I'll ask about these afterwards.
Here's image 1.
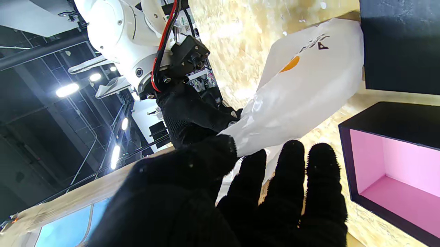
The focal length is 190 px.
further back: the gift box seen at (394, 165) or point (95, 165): Point (95, 165).
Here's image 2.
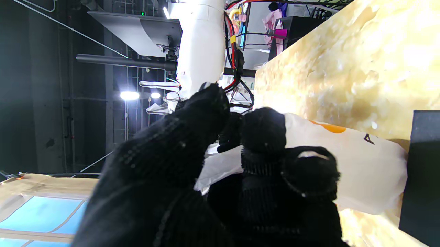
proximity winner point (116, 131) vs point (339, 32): Point (339, 32).
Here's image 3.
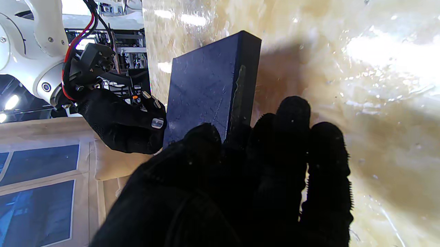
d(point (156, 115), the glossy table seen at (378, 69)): 23.8 centimeters.
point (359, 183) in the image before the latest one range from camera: 18.7 centimeters.
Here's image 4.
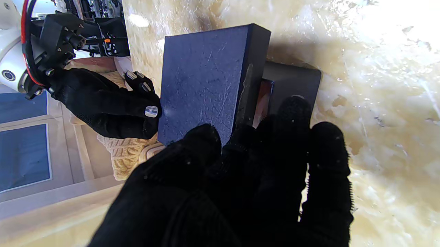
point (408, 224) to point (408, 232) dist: 0.8 centimeters.
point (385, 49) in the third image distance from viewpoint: 12.8 centimeters.
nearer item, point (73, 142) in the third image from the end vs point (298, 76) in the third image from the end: Point (298, 76) in the third image from the end.
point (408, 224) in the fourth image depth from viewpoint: 16.3 centimeters.
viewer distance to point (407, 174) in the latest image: 15.5 centimeters.
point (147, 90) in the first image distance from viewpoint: 25.8 centimeters.
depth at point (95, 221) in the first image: 76.8 centimeters.
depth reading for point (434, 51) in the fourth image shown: 12.4 centimeters.
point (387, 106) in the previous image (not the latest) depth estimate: 13.4 centimeters.
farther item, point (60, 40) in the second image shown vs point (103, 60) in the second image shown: Point (60, 40) in the second image shown.
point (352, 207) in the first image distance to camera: 39.7 centimeters.
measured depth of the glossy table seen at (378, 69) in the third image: 13.4 centimeters.
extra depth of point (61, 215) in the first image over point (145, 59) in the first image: 60.8 centimeters.
